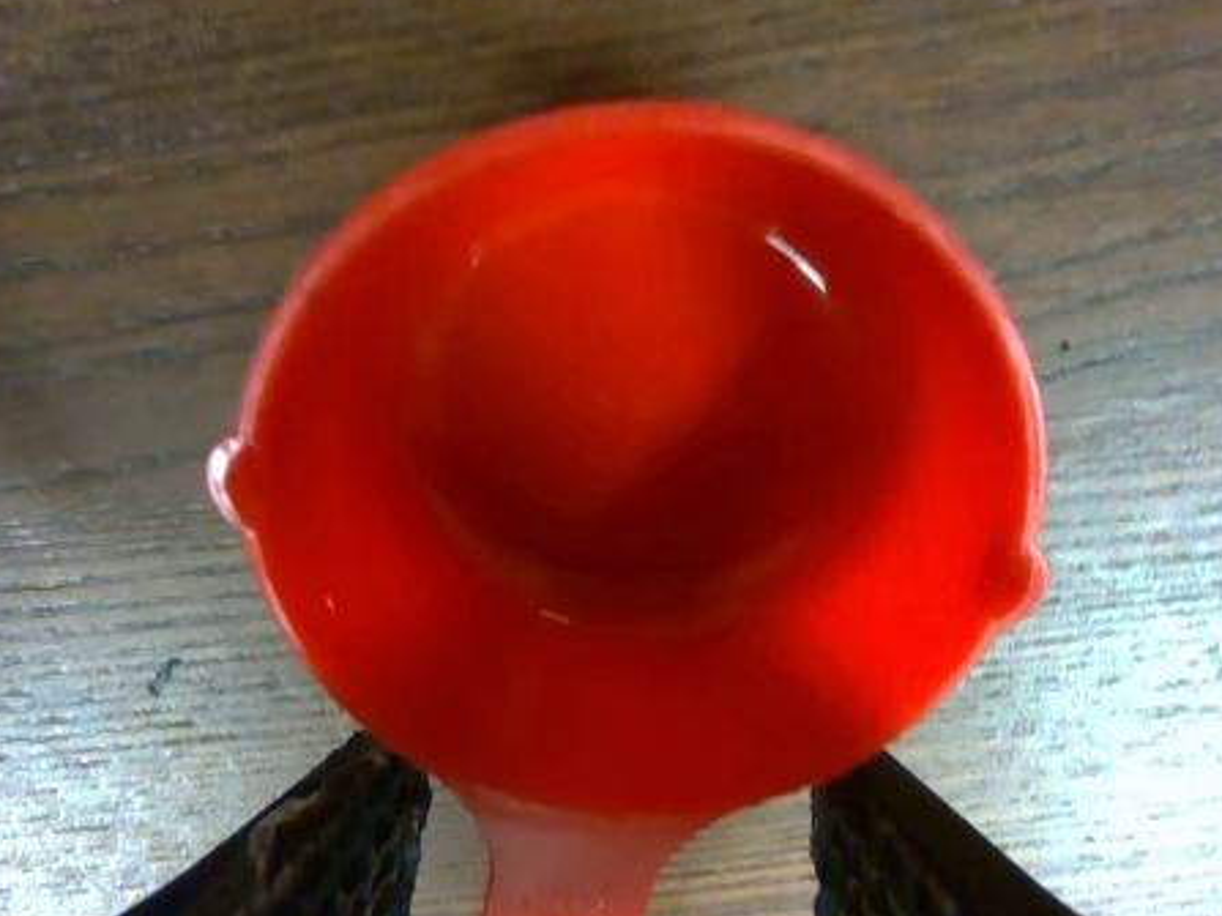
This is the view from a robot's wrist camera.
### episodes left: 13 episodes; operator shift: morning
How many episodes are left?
There are 13 episodes left.

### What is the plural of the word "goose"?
The plural of "goose" is "geese".

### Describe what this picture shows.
A shiny red cup-shaped scoop with a handle sits over a wood-grain surface, with two dark gripper fingers at the bottom edge.

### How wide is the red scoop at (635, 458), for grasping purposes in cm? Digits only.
6.1

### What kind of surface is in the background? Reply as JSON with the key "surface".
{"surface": "brown and grey wood grain"}

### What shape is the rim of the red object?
The rim is roughly round, with a small spout on each side.

